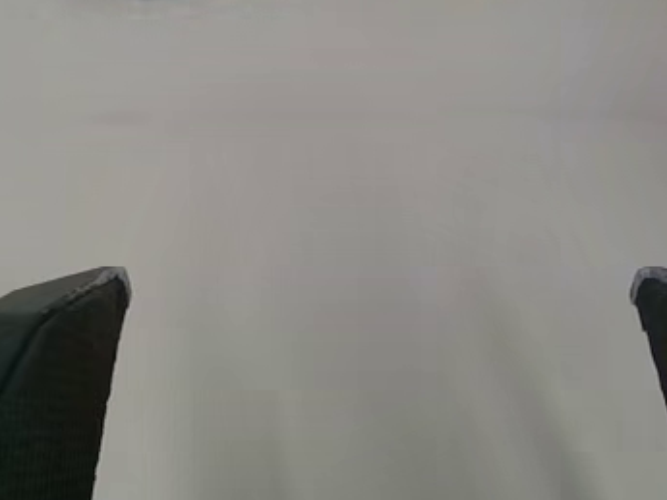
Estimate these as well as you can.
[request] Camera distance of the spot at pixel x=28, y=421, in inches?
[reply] About 2.7 in
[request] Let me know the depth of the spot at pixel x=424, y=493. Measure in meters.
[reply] About 0.197 m
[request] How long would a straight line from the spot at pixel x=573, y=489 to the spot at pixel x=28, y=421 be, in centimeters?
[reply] About 17.3 cm
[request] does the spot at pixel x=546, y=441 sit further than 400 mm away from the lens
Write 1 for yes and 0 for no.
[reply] 0
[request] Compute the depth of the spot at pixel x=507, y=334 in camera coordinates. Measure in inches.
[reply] About 9.4 in
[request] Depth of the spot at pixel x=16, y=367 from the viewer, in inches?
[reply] About 2.6 in
